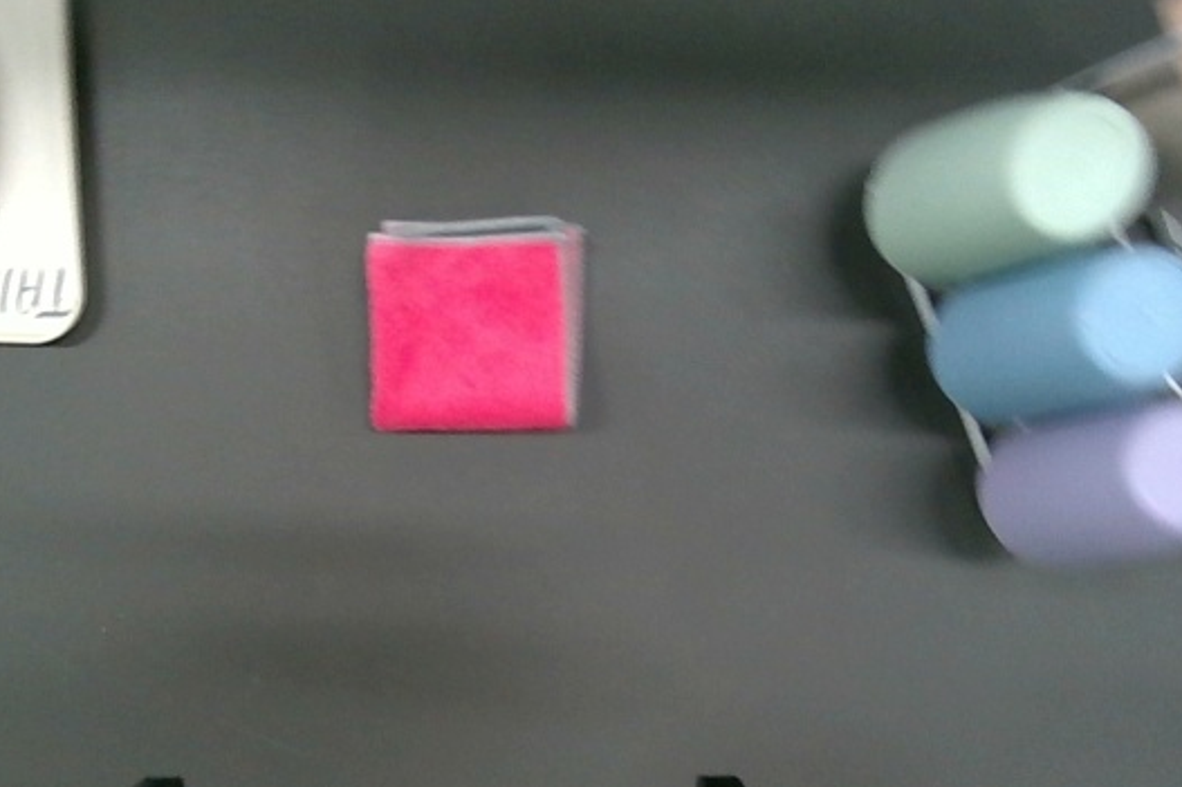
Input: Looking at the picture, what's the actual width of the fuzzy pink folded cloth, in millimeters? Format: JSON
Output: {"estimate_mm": 126}
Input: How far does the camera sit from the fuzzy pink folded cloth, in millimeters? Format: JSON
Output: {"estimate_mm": 510}
